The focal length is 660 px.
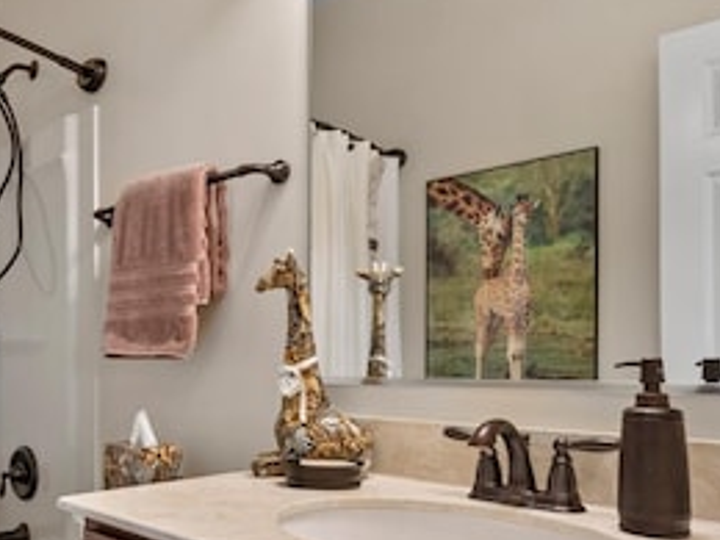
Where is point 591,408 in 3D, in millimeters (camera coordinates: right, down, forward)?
(319, 213, 1111)

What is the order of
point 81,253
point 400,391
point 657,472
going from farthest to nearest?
1. point 81,253
2. point 400,391
3. point 657,472

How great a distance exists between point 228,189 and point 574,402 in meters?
0.81

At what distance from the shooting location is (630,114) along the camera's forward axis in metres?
1.15

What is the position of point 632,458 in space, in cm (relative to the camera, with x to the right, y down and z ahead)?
(31, 24, 92)

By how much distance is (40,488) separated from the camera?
178 centimetres

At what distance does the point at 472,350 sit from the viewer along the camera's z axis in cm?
121

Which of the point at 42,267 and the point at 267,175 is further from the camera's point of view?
the point at 42,267

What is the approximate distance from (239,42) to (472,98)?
0.55 m

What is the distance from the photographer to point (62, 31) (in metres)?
1.95

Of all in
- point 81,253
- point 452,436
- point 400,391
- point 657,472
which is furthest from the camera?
point 81,253

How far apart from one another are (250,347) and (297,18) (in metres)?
0.68

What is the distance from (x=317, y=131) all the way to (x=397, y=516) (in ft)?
2.49

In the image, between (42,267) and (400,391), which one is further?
(42,267)

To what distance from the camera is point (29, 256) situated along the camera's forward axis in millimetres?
1940

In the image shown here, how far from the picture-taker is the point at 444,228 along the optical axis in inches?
49.9

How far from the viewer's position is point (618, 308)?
1106 mm

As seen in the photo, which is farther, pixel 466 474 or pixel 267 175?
pixel 267 175

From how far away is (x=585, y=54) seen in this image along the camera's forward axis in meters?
1.19

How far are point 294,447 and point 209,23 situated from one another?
3.35ft

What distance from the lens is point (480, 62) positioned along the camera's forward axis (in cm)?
128

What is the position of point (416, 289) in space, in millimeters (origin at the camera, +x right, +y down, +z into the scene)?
(84, 41, 1280)

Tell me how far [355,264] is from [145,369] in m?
0.64
